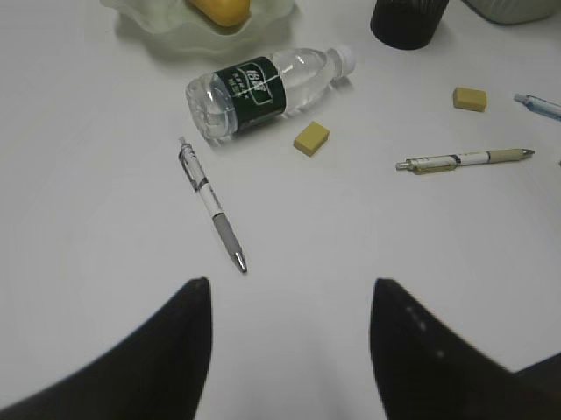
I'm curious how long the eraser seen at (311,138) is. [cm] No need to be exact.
Estimated 3 cm.
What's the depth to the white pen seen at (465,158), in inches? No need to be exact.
Estimated at 17 in.
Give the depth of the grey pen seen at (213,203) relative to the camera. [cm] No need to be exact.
I'd say 37 cm.
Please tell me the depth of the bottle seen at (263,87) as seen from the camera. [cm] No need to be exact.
The camera is 39 cm from the bottle seen at (263,87).
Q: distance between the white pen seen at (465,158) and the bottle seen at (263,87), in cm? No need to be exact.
Just about 21 cm.
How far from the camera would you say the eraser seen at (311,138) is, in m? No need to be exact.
0.42 m or so.
